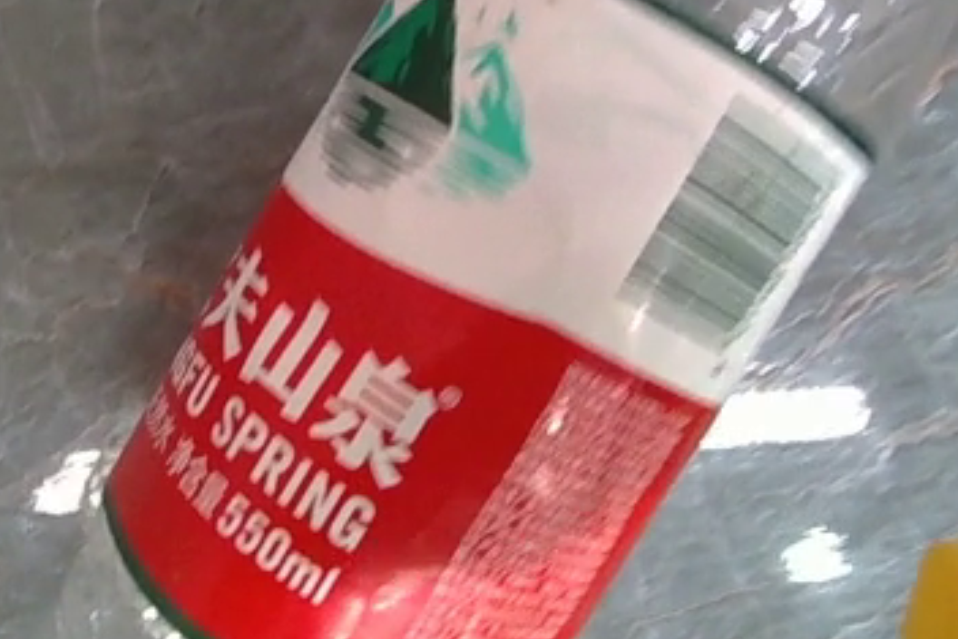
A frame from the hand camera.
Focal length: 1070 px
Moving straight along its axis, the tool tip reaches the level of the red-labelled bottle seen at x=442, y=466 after 25 millimeters.
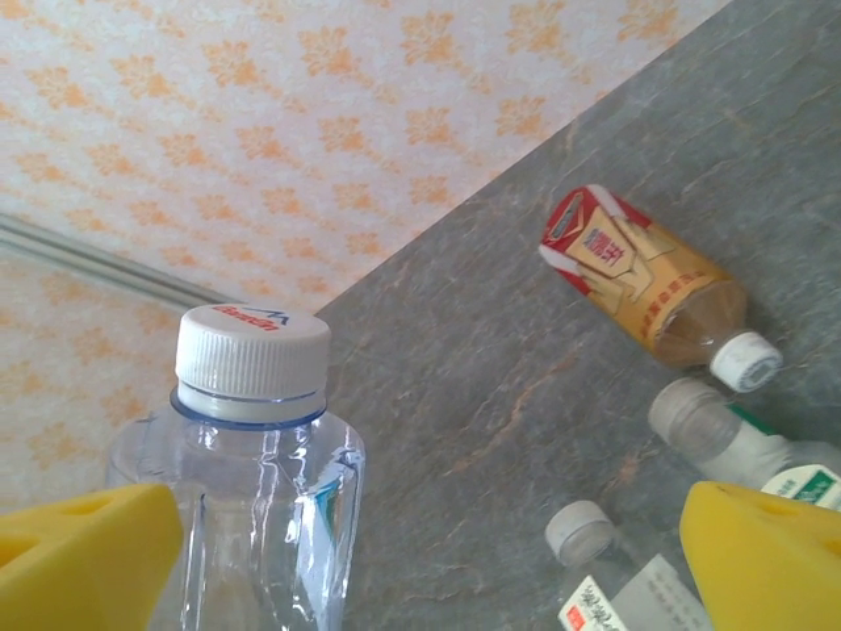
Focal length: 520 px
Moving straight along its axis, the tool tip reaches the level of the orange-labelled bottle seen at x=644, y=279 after 218 millimeters.
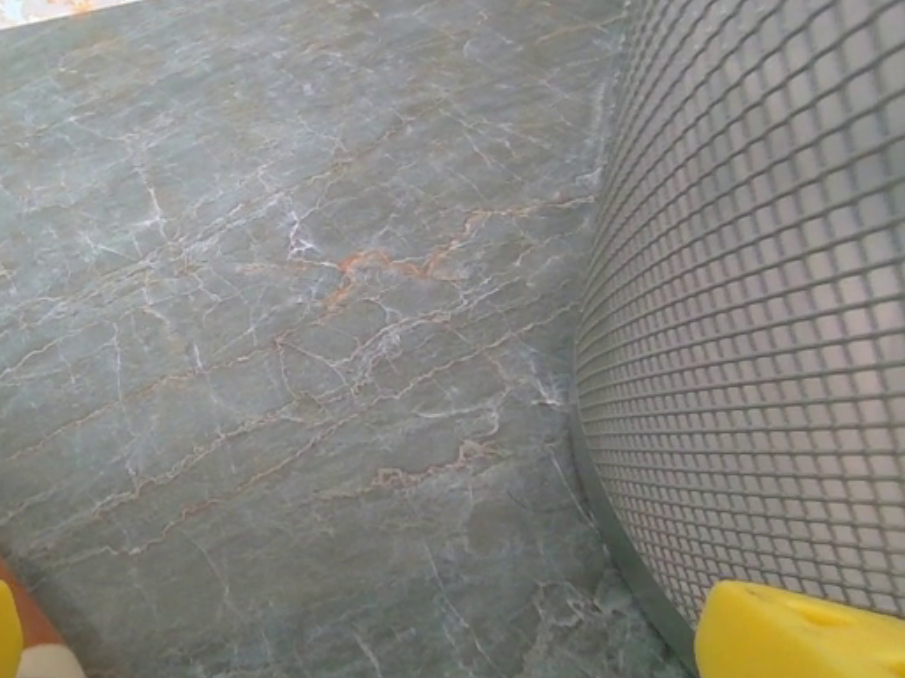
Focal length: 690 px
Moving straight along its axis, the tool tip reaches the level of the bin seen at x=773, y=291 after 17 millimeters.
